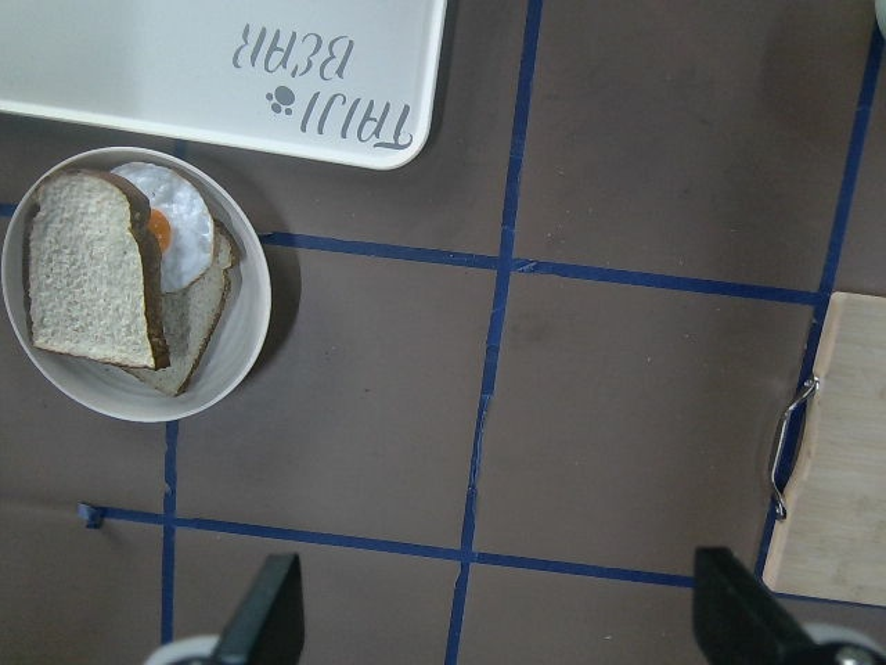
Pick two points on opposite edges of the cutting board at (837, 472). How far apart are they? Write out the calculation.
Real size ≈ 24.3 cm
Edges: (823, 598), (857, 295)
Size in pixels = √((857 − 823)² + (598 − 295)²) = 305 px
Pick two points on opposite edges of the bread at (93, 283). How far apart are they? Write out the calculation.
Real size ≈ 13.3 cm
Edges: (84, 171), (100, 360)
Size in pixels = √((100 − 84)² + (360 − 171)²) = 190 px
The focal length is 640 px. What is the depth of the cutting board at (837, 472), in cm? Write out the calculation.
Distance from the camera = focal length × real size / size in pixels = 640 × 24.3 / 305 = 51.0 cm
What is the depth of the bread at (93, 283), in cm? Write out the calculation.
Distance from the camera = focal length × real size / size in pixels = 640 × 13.3 / 190 = 44.8 cm
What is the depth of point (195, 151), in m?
0.47
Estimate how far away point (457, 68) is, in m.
0.45
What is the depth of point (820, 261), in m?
0.47
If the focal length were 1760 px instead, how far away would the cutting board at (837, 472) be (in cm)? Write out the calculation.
Distance from the camera = focal length × real size / size in pixels = 1760 × 24.3 / 305 = 140.2 cm
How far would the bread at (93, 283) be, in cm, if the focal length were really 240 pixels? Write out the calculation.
Distance from the camera = focal length × real size / size in pixels = 240 × 13.3 / 190 = 16.8 cm
